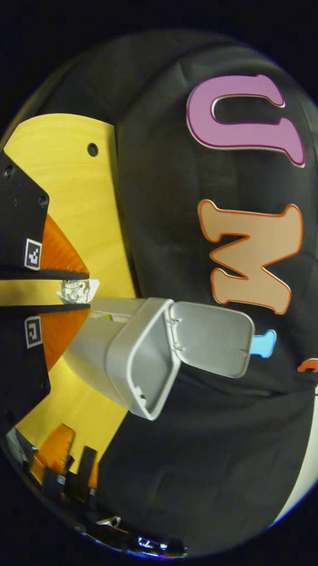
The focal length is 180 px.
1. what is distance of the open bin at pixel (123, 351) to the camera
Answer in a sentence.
Seen from the camera, the open bin at pixel (123, 351) lies at a depth of 21.6 cm.
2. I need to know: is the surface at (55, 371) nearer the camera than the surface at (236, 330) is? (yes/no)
No.
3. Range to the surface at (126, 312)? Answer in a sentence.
The depth of the surface at (126, 312) is 31.1 cm.
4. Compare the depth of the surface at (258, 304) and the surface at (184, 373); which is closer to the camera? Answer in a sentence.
In this photo, of the surface at (258, 304) and the surface at (184, 373), the one closer to the camera is the surface at (258, 304).
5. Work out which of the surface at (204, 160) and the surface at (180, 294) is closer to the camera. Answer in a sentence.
Of the surface at (204, 160) and the surface at (180, 294), nearest the camera position is the surface at (204, 160).
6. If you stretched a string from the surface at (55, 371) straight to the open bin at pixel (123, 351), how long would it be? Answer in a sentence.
A straight line from the surface at (55, 371) to the open bin at pixel (123, 351) would be 31.9 cm long.
